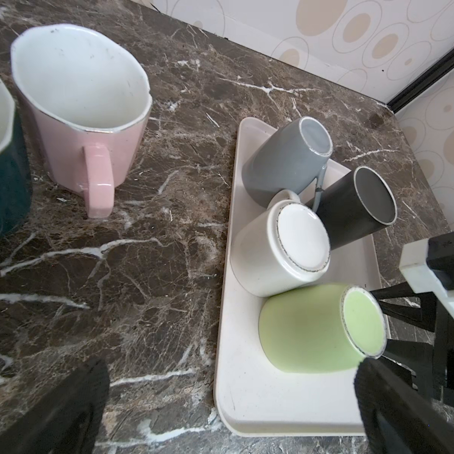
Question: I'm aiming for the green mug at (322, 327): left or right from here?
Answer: Confirmed: right.

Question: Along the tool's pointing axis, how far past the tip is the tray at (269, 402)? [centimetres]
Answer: Something like 9.6 centimetres.

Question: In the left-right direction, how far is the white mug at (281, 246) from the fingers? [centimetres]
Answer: 4.9 centimetres to the right, roughly.

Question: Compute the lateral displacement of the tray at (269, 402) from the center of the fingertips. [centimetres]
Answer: Approximately 4.0 centimetres to the right.

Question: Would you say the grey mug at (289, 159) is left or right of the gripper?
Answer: I'd say right.

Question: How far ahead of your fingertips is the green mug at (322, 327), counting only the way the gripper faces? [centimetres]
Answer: Around 9.9 centimetres forward.

